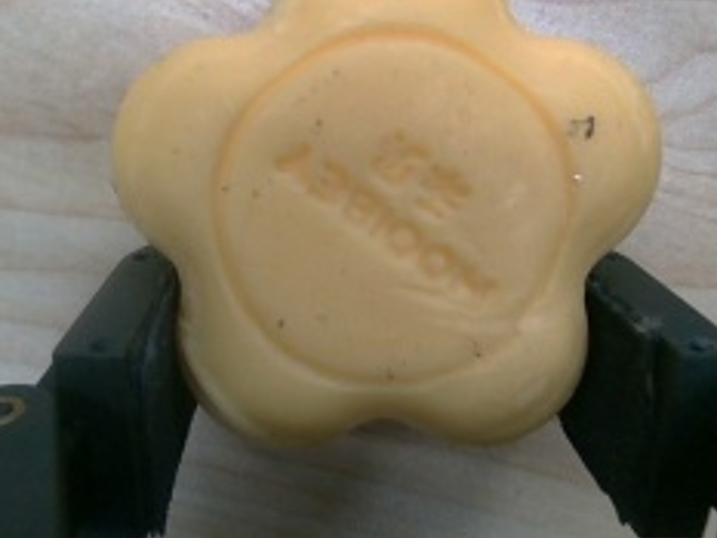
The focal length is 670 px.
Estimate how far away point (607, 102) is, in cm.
7.1
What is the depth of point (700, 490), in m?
0.073
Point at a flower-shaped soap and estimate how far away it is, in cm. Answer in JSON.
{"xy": [389, 155], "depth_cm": 6.7}
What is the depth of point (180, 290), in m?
0.082
